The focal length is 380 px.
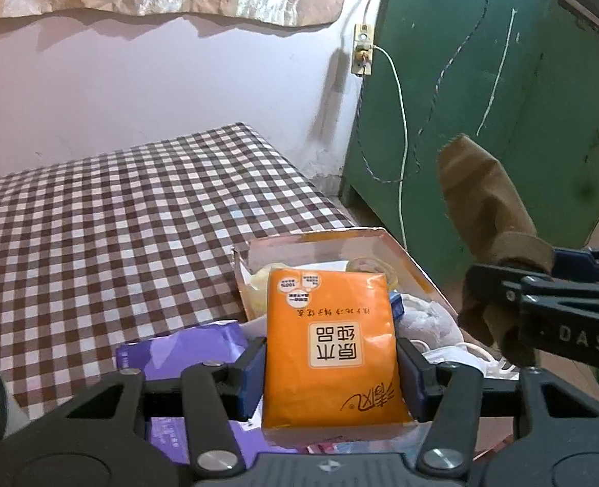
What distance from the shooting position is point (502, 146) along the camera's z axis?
0.629 metres

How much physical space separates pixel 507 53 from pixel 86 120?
935 millimetres

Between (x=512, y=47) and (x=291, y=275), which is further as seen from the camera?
(x=512, y=47)

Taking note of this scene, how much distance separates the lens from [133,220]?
37.4cm

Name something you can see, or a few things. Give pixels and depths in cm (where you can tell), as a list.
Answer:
- glossy orange tissue pack [334,345]: 12.6 cm
- open cardboard box [416,268]

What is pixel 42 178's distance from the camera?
1.365 ft

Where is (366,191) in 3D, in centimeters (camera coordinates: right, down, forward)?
(18.9, -14.8, 105.5)

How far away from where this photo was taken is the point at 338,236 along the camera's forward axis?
361mm

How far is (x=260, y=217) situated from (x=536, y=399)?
358 millimetres

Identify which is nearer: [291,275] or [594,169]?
[291,275]

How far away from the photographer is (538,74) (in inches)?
21.56

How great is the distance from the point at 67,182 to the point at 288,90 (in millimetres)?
699

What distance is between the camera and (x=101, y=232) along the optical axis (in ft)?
1.157

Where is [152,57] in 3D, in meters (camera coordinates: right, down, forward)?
(-0.358, -0.440, 0.775)

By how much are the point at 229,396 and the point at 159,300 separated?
8.86 inches

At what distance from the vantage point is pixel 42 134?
0.749 meters

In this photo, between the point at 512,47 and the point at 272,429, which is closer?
the point at 272,429

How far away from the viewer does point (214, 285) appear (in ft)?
1.049
